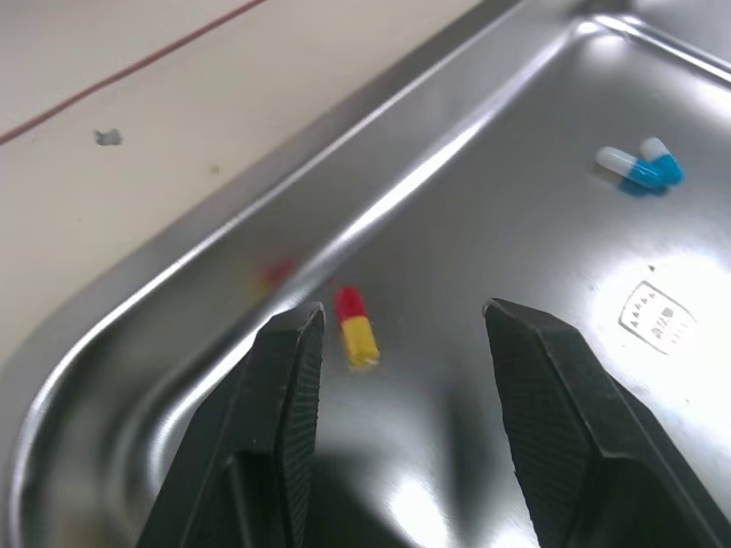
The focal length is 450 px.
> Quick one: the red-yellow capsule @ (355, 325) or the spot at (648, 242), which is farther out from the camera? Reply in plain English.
It's the spot at (648, 242).
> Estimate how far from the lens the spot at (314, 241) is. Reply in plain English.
Depth: 13.0 cm.
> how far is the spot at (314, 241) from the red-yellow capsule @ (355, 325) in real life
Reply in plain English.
2.9 cm
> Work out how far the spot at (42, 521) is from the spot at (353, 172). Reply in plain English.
Roughly 10.7 cm.
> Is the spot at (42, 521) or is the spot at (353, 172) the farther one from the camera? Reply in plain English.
The more distant is the spot at (353, 172).
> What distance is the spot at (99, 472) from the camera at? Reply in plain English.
9.3 cm from the camera.
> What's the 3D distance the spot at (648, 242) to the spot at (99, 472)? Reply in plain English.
Around 16.2 cm, point to point.
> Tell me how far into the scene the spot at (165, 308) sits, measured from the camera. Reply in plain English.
Roughly 10.4 cm.
